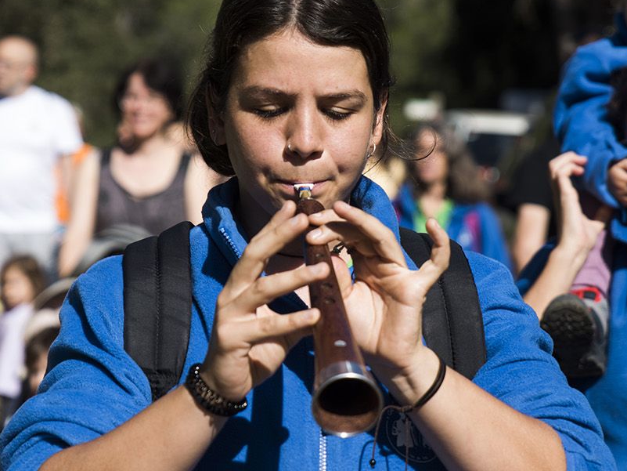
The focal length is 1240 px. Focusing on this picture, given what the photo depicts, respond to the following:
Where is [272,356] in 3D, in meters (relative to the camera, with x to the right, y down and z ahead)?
(-0.05, 0.16, 1.65)

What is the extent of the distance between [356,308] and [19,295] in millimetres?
5135

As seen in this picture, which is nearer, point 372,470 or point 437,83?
point 372,470

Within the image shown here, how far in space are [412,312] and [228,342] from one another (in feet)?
0.83

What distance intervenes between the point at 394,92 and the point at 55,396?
2.70 feet

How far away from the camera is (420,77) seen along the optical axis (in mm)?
37466

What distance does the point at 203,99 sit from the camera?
84.5 inches

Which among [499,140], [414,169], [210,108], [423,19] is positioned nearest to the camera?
[210,108]

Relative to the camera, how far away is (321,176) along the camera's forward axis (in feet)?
6.06

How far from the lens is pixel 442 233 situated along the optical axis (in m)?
1.67

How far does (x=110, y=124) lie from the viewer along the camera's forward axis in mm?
26746

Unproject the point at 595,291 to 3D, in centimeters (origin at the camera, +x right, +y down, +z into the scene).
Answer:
(63, 13, 276)

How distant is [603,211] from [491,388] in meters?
1.13

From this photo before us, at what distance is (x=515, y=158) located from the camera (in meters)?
6.79

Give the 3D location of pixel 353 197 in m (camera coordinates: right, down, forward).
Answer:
(0.06, -0.06, 2.01)

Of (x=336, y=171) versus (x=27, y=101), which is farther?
(x=27, y=101)

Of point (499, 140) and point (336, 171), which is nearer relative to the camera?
point (336, 171)

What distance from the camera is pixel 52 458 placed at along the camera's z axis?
1.74m

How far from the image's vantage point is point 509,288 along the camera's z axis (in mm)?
2033

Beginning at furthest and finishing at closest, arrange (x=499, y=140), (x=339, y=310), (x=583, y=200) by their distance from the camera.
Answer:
1. (x=499, y=140)
2. (x=583, y=200)
3. (x=339, y=310)

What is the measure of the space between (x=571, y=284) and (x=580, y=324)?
22cm

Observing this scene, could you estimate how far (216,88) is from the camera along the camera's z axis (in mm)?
2032

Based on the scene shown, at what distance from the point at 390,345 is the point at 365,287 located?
122 millimetres
